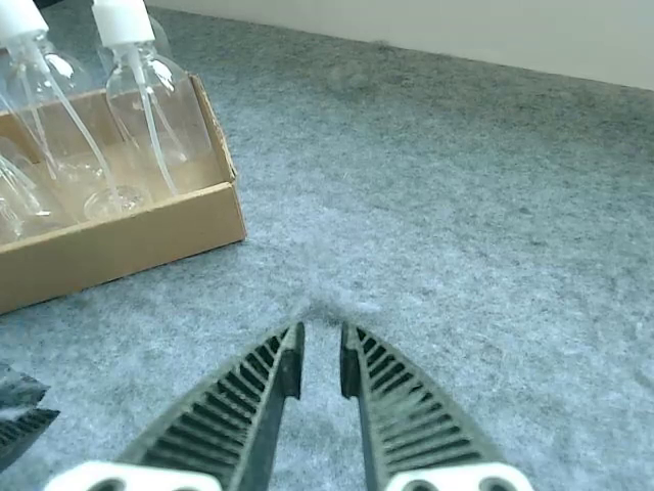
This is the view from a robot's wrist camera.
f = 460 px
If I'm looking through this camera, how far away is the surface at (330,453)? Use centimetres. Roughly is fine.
roughly 18 centimetres

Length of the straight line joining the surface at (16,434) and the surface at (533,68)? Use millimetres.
roughly 425 millimetres

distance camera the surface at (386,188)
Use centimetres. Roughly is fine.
roughly 29 centimetres

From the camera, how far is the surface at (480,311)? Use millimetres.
roughly 225 millimetres

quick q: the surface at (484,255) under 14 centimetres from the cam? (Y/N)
N

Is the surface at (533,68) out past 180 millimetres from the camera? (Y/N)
Y

